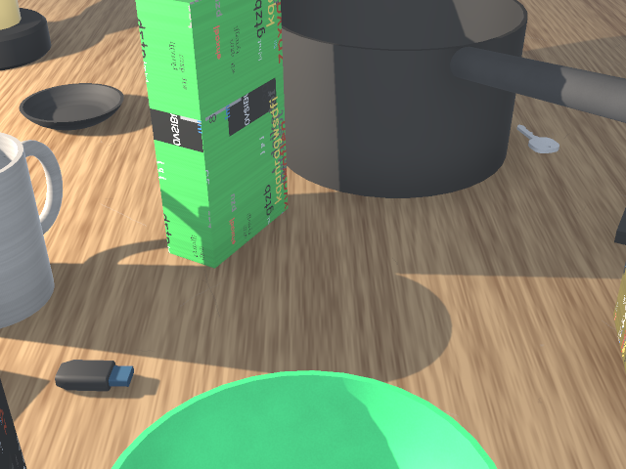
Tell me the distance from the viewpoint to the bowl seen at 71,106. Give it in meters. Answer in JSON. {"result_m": 0.745}
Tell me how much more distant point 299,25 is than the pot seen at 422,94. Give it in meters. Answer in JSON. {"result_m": 0.133}
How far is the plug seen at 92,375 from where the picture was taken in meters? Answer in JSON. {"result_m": 0.421}
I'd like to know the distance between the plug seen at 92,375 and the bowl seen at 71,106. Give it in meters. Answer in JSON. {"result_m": 0.392}
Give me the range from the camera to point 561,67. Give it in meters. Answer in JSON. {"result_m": 0.450}
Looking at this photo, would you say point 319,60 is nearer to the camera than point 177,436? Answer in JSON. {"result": false}
